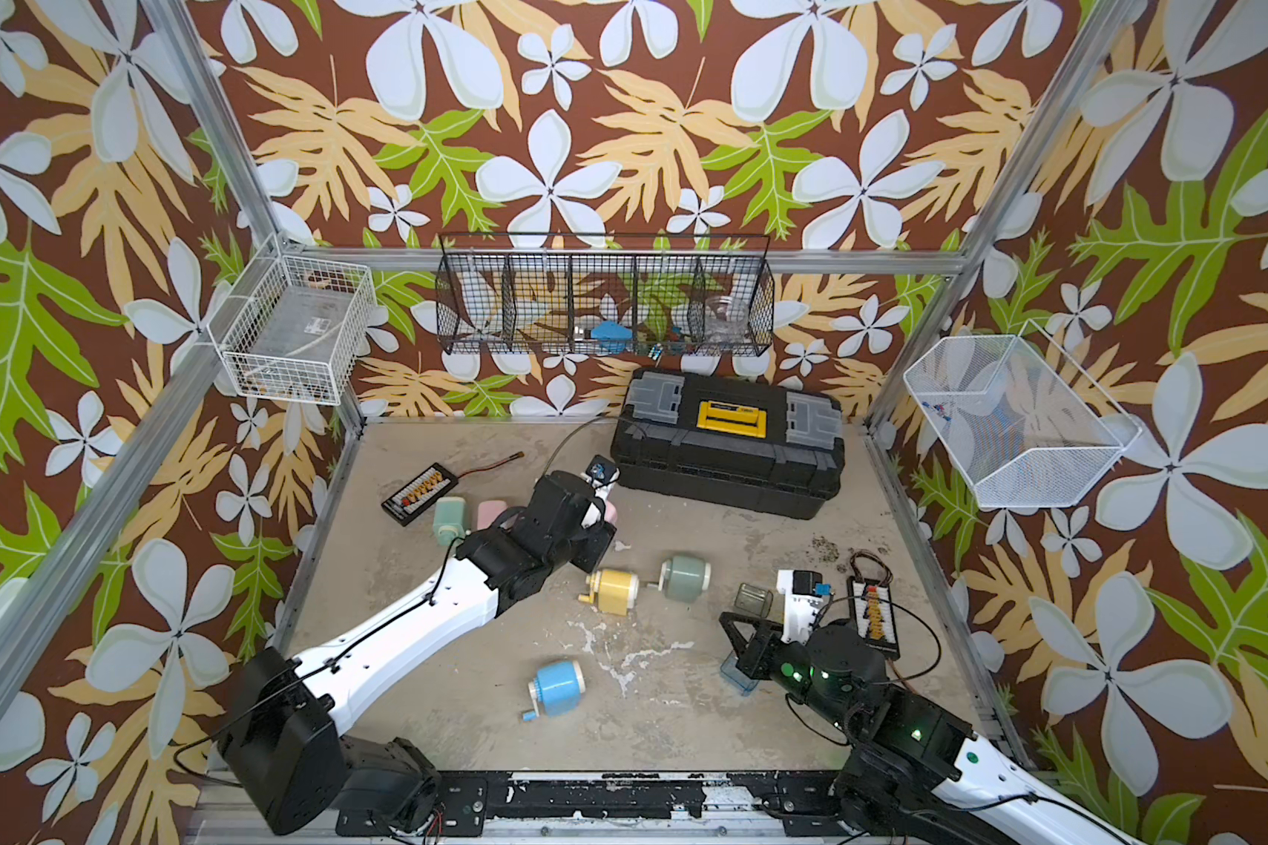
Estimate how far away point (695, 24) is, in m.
0.705
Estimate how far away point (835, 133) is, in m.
0.808
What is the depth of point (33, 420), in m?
0.528
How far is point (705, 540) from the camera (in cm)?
103.2
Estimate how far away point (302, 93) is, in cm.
77.0
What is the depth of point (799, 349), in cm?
112.3
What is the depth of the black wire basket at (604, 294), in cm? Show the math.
Actual size ≈ 20.8 cm
Endpoints: (604, 353), (605, 235)
Apparent size = sqrt((605 - 604)^2 + (353 - 235)^2) = 118 px
Focal length ≈ 540 px
Distance = focal length * actual size / apparent size = 540 * 20.8 / 118 = 95.2 cm
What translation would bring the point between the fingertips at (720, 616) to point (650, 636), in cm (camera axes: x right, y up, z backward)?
-7.9, -7.5, -16.2
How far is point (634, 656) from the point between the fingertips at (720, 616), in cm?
20.1
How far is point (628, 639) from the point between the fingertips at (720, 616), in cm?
20.9
